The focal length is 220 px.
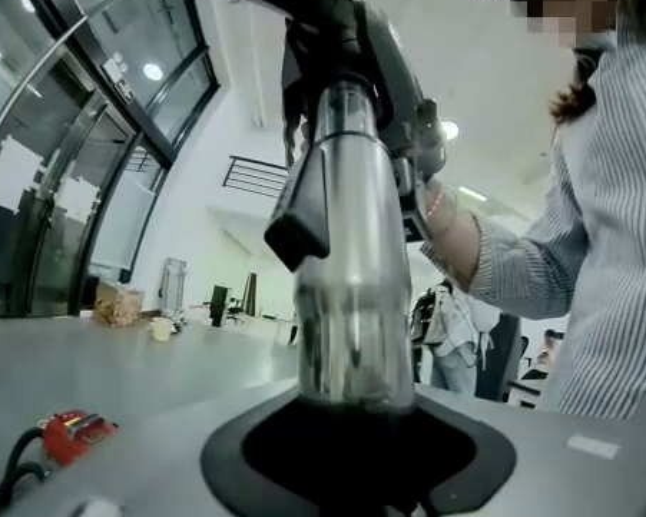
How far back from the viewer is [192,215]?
4.133 m

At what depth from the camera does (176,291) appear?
381.7cm

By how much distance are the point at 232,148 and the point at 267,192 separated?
154.0 cm

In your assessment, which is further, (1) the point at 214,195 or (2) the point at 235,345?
(1) the point at 214,195

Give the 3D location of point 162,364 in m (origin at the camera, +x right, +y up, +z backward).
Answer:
(-1.667, -1.039, -1.834)

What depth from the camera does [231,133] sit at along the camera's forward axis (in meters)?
4.626

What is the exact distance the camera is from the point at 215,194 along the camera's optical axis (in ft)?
14.948

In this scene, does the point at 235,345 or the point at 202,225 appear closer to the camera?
the point at 235,345

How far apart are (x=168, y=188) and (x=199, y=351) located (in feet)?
8.970

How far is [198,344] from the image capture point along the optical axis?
2875mm

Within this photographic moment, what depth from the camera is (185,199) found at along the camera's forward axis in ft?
12.275

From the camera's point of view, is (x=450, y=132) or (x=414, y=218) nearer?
(x=414, y=218)

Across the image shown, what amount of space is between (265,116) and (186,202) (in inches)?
119.22

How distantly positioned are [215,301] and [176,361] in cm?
361.4

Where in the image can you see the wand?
[351,268]

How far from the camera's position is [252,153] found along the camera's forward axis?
509.8cm

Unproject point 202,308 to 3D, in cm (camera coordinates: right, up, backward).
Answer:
(-319.0, -127.3, -533.3)

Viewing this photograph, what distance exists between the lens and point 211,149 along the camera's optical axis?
4.076m
